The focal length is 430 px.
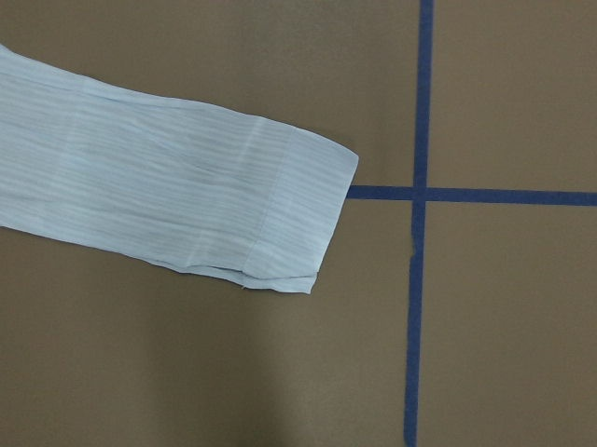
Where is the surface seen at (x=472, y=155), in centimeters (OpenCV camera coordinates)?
(12.5, -4.9, 31.2)

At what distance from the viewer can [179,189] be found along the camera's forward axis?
0.310 m

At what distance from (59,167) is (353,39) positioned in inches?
9.05

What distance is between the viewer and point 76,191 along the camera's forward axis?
31.0 cm

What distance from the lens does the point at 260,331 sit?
1.037ft

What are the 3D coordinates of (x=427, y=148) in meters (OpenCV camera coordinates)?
(0.092, -0.053, 0.311)

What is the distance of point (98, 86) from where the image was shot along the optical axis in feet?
1.007

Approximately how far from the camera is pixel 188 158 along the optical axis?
31.0 centimetres

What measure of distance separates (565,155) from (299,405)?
26.7cm

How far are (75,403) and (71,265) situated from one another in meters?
0.102

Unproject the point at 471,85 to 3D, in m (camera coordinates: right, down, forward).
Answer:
(0.123, -0.099, 0.310)

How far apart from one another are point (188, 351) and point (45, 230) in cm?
13.5

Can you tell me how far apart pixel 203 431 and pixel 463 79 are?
31.9 cm

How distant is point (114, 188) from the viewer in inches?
12.18

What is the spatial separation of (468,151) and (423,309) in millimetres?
120

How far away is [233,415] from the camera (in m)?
0.318

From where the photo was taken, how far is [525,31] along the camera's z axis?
309mm

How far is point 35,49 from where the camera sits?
30.8 centimetres
